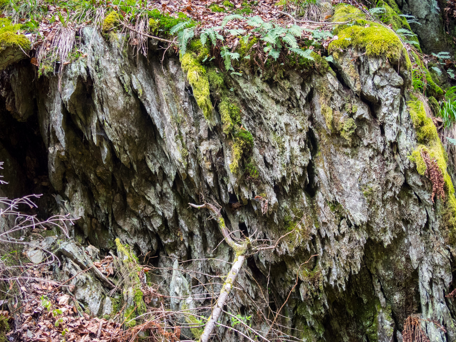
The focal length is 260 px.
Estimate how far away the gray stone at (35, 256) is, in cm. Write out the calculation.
Endpoints: (26, 253), (43, 253)
Real size ≈ 27.2 cm
Apparent size = 43 - 26 = 17 px
Depth = focal length · real size / apparent size = 260 · 27.2 / 17 = 416.0 cm
